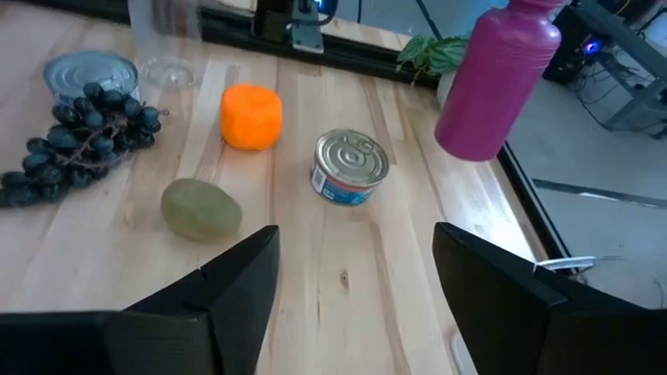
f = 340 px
- is the bottle at pixel 515,40 close enough for the fingertips if they can only reach 56 cm?
1. No
2. Yes
- 2. Yes
- In this wrist-camera shot, is the small tin can at pixel 350,168 to the right or the left of the bottle at pixel 515,40?
1. left
2. right
- 1. left
- fingertips past the small tin can at pixel 350,168 after moving the gripper 14 cm forward?
1. No
2. Yes
- 1. No
